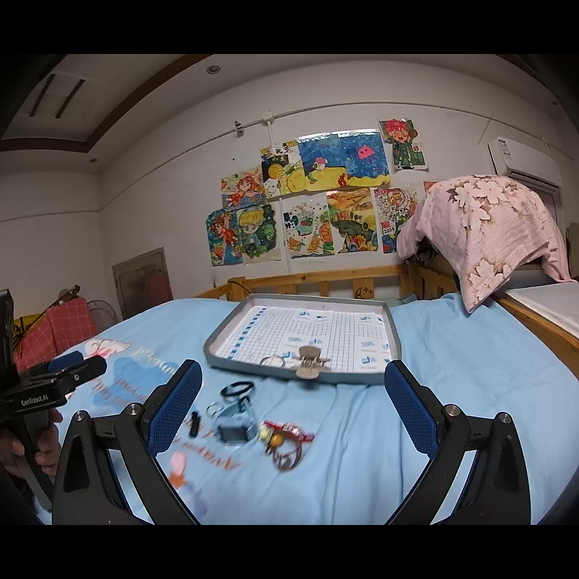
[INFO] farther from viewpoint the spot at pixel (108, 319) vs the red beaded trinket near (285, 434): The spot at pixel (108, 319)
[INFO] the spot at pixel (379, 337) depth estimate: 42.4 cm
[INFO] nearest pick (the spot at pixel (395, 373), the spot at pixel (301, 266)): The spot at pixel (395, 373)
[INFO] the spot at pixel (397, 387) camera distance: 8.7 cm
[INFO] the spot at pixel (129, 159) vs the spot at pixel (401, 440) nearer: The spot at pixel (401, 440)
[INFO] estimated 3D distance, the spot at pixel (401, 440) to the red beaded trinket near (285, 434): 13.7 cm
